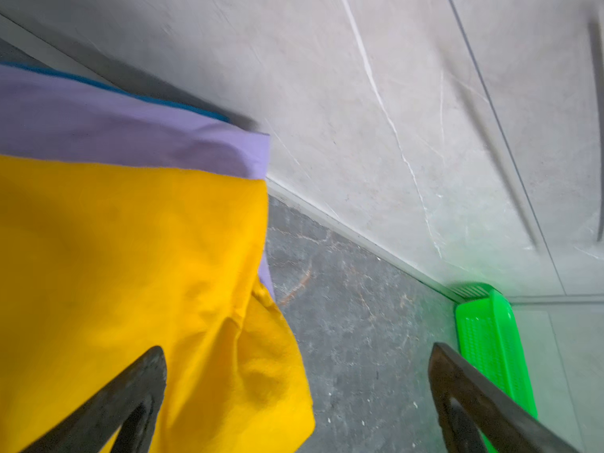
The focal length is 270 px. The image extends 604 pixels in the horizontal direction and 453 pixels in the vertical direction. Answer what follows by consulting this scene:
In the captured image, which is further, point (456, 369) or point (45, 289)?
point (45, 289)

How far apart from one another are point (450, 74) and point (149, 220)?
0.226m

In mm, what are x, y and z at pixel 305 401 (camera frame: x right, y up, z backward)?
(2, -124, -210)

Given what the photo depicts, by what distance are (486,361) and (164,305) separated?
736 mm

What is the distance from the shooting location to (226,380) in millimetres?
174

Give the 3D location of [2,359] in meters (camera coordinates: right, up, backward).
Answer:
(-0.113, -0.047, -0.102)

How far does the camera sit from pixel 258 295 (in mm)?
226

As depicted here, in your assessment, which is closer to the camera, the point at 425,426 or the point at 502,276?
the point at 425,426

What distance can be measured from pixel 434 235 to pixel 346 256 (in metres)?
0.166

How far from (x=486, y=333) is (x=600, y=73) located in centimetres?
60.7

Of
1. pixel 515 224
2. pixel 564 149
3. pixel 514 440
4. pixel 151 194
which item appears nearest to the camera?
pixel 514 440

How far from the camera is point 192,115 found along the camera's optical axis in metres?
0.195

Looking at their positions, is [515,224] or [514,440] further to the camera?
[515,224]

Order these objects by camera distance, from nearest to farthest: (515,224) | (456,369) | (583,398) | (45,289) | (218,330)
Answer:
(456,369)
(45,289)
(218,330)
(515,224)
(583,398)

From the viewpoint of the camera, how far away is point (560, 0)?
0.485 feet

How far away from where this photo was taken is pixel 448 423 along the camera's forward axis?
0.088m

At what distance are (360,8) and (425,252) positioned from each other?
452mm

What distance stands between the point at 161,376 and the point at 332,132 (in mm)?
224

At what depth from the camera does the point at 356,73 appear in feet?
0.652

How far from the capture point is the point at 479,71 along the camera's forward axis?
0.626 feet

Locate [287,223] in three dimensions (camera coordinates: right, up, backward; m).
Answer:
(-0.018, 0.004, -0.324)

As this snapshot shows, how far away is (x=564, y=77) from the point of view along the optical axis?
7.45 inches

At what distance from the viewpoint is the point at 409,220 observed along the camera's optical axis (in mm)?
410
